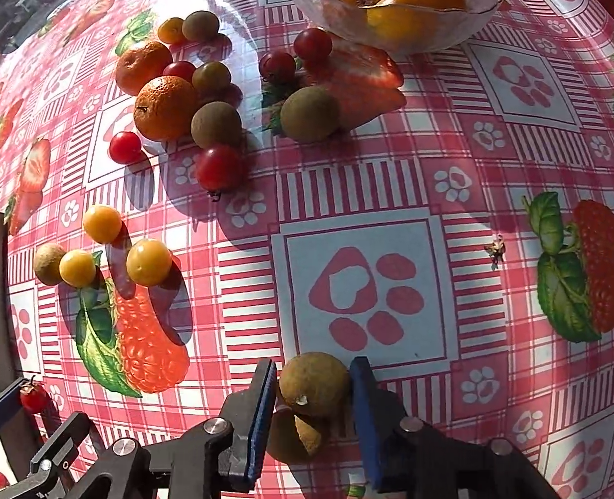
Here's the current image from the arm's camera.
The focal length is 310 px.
What depth does the camera see pixel [425, 353] at, in mm?
Approximately 119 mm.
Tell me how far it is between pixel [454, 301] and pixel [425, 353]. (Unit: mm)
Around 26 mm.
What is the depth value of pixel [395, 210], in mm?
132 mm.
What's the distance between pixel [337, 225] and pixel [395, 210], in mm?
The distance is about 27 mm.
I need to know: is pixel [402, 467] nearer the camera than pixel [454, 301] is? Reply YES or NO.
YES
How long would a straight line from pixel [343, 381] to pixel [402, 467] be, in mm?
roughly 49 mm
